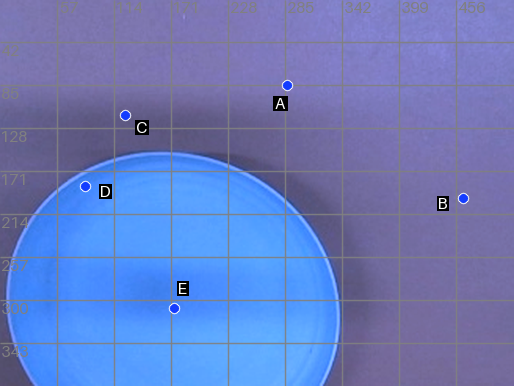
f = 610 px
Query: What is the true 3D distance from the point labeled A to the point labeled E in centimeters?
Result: 15.2
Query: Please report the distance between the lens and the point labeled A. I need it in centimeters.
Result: 34.8
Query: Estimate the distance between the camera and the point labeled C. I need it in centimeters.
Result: 35.8
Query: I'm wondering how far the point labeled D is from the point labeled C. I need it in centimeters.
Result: 4.8
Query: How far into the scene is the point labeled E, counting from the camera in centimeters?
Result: 37.7
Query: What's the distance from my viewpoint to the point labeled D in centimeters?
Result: 36.2
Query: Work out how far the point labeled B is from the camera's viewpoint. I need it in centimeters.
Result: 35.2
